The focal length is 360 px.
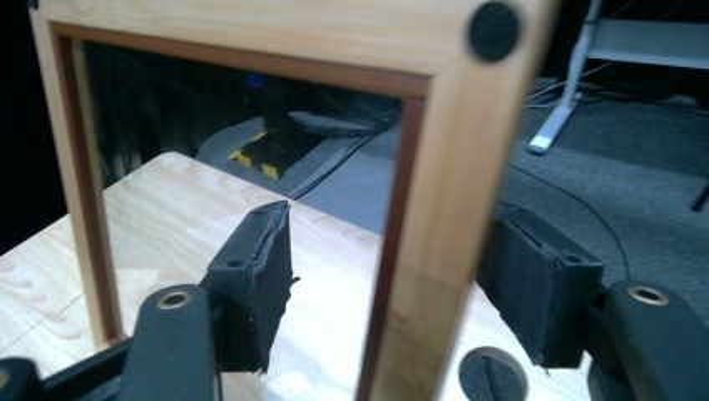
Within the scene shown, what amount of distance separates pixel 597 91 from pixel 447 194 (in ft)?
6.471

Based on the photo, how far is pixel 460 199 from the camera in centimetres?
7.3

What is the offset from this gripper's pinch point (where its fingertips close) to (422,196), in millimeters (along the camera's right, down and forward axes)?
(7, -7, -27)

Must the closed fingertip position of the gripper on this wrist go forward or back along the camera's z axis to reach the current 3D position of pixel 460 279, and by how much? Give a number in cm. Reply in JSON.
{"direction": "back", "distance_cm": 4.0}

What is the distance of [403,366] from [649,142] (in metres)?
1.742

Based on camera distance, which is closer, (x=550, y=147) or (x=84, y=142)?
(x=84, y=142)

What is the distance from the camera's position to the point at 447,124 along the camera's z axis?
0.079m

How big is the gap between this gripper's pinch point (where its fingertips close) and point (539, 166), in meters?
1.449

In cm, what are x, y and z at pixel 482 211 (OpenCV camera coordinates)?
(2.4, 0.2, 6.7)

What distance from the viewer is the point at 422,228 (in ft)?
0.269

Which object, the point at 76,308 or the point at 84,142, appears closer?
the point at 84,142

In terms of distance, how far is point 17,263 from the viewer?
0.433m

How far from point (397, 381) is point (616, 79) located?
2.003 metres

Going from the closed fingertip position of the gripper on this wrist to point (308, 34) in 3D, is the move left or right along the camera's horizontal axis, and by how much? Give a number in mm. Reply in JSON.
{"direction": "left", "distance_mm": 18}

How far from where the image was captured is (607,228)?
1.137 m

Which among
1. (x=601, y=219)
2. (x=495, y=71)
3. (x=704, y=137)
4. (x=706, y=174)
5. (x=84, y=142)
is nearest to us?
(x=495, y=71)

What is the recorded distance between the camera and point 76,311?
1.209 ft

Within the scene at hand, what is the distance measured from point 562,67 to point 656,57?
0.415m

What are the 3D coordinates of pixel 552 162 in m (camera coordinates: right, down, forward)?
(0.759, -0.143, 1.382)

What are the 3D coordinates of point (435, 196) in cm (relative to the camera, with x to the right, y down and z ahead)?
(1.9, -0.1, 8.4)

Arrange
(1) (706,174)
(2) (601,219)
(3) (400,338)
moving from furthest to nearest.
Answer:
1. (1) (706,174)
2. (2) (601,219)
3. (3) (400,338)

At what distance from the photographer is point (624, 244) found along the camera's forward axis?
1.082 m

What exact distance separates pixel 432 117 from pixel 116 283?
0.769 feet

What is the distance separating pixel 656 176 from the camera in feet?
4.153

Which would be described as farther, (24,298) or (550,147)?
(550,147)

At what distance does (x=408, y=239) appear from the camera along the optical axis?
77 mm

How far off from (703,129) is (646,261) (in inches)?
31.08
